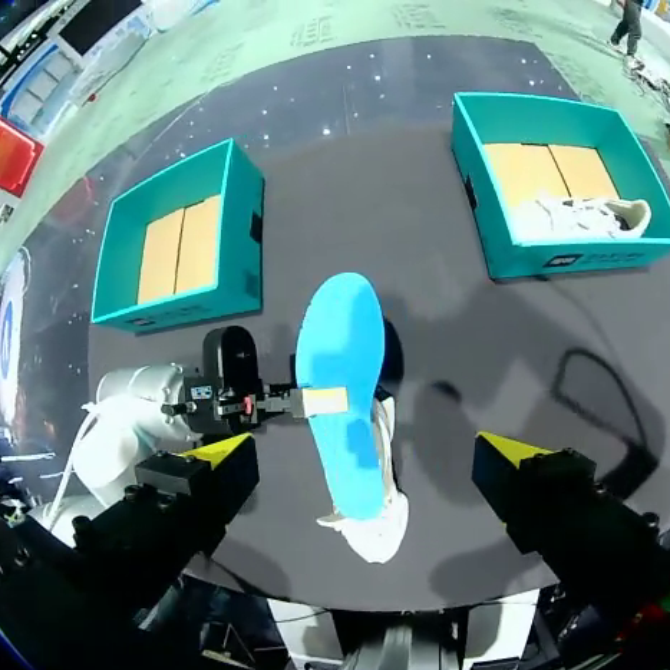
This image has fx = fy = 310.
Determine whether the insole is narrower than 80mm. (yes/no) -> yes
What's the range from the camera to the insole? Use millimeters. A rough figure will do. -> 283mm
